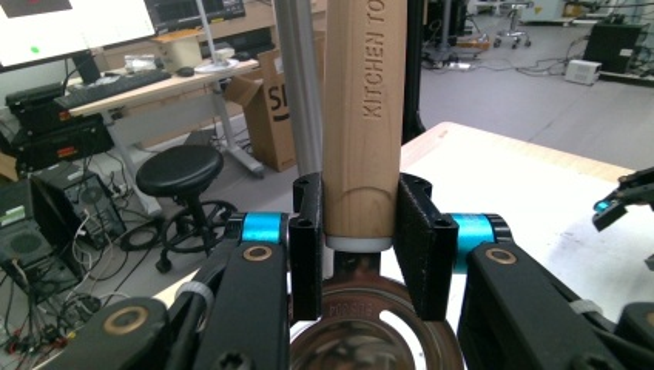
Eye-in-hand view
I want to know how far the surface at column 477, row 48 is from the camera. 384 cm.
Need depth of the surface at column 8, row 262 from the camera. 118 cm.
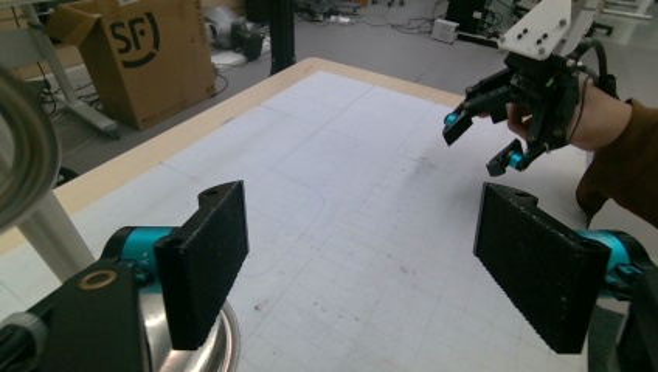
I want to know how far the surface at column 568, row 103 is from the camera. 32 cm.
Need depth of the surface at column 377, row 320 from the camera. 29 cm.
